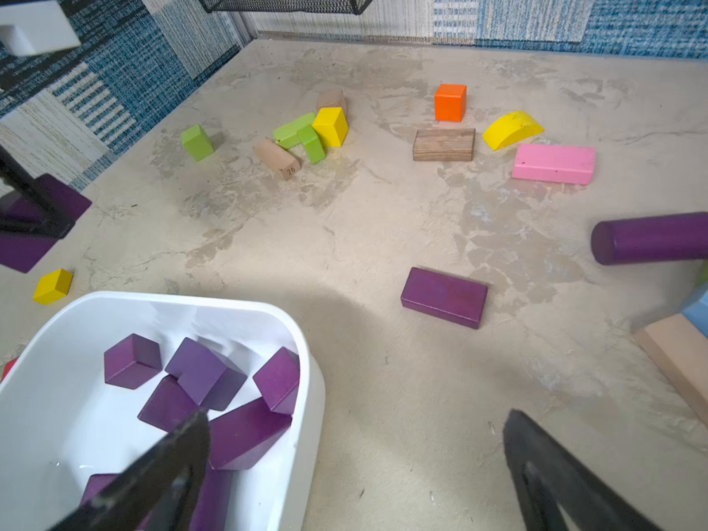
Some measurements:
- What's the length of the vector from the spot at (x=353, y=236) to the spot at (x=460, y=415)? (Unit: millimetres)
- 169 millimetres
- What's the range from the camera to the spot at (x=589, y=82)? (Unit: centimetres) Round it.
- 31 centimetres
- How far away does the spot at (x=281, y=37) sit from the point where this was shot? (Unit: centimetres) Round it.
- 59 centimetres
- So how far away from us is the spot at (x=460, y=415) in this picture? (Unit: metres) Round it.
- 0.20 metres
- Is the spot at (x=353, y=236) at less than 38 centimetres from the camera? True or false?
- true
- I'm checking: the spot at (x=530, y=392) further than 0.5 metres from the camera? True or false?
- false
